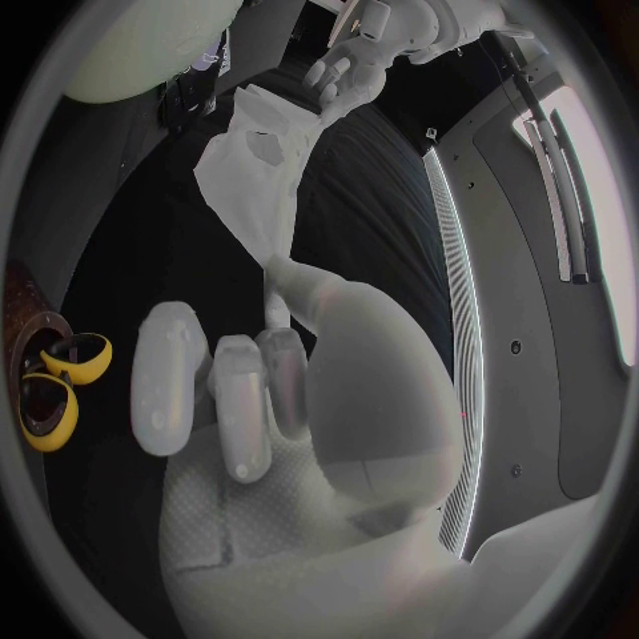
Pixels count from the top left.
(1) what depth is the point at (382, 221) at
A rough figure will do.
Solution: Approx. 95 cm
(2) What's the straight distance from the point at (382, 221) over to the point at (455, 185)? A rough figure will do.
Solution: Approx. 129 cm
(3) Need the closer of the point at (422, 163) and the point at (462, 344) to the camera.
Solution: The point at (462, 344)
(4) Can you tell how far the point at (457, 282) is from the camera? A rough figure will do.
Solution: Approx. 117 cm
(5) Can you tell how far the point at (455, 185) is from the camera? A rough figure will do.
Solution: Approx. 131 cm
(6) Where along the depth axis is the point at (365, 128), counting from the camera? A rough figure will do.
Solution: Approx. 113 cm
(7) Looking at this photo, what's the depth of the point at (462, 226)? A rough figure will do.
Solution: Approx. 120 cm
